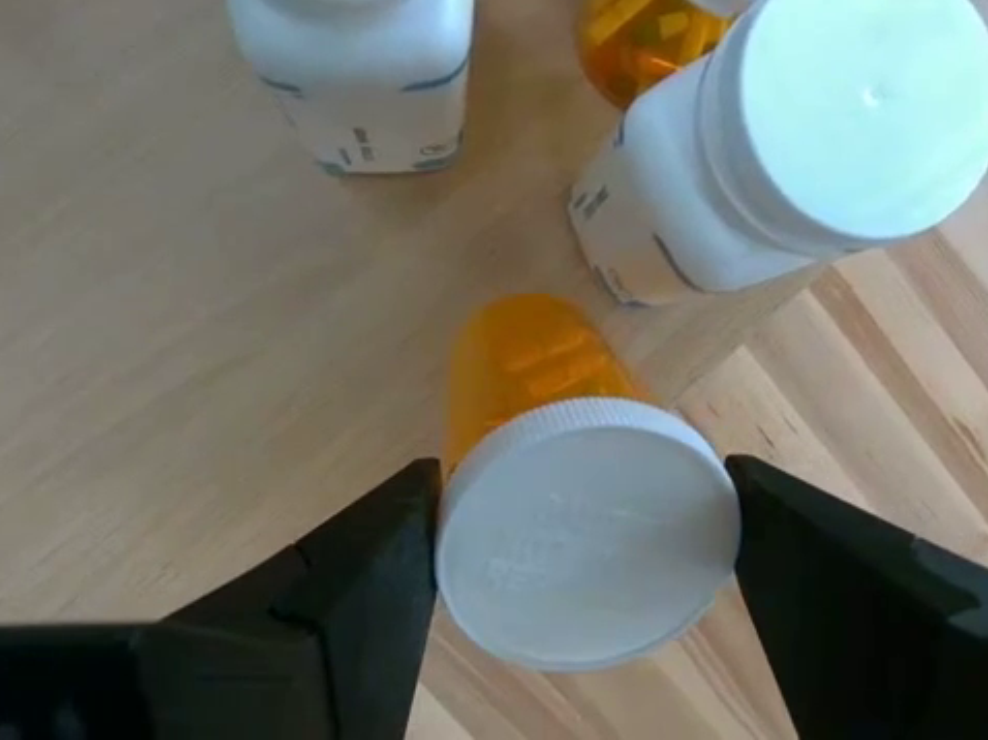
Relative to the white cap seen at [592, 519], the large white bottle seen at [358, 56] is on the left in the image.
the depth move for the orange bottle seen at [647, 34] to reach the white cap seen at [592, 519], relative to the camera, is closer
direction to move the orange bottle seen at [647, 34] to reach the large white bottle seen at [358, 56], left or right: left
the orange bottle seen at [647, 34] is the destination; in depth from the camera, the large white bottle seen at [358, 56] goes farther
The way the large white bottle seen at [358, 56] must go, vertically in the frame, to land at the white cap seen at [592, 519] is down.
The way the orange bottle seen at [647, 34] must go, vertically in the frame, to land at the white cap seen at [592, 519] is down.
